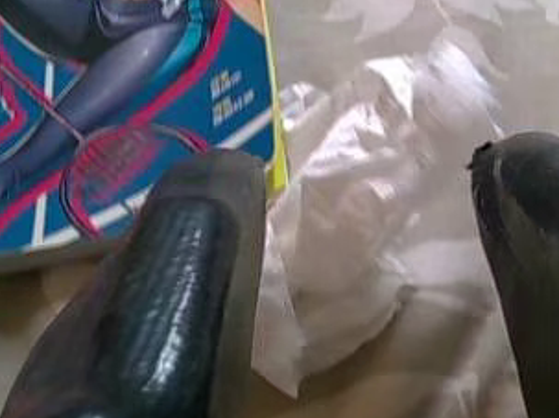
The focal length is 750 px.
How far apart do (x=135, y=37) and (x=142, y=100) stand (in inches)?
1.11

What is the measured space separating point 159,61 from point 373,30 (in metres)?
0.075

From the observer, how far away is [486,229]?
10.7 cm

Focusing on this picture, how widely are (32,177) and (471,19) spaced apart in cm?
15.6

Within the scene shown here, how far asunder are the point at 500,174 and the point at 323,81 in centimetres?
15.7

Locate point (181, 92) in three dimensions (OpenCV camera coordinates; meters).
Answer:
(-0.031, -0.037, 0.237)

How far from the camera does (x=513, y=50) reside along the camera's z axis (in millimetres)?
244

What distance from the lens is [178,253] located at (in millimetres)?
67

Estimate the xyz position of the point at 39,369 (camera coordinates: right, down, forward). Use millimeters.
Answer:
(-20, 13, 64)

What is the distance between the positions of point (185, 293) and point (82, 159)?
17.9cm

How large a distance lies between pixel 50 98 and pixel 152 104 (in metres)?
0.036

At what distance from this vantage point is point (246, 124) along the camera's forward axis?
0.223m

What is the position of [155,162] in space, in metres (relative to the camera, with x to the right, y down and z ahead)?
(-0.037, -0.014, 0.226)

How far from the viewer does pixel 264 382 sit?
0.199m

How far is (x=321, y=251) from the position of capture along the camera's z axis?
0.645 ft

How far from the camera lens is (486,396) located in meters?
0.189

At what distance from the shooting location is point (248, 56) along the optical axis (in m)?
0.236

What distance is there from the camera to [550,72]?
0.774 ft
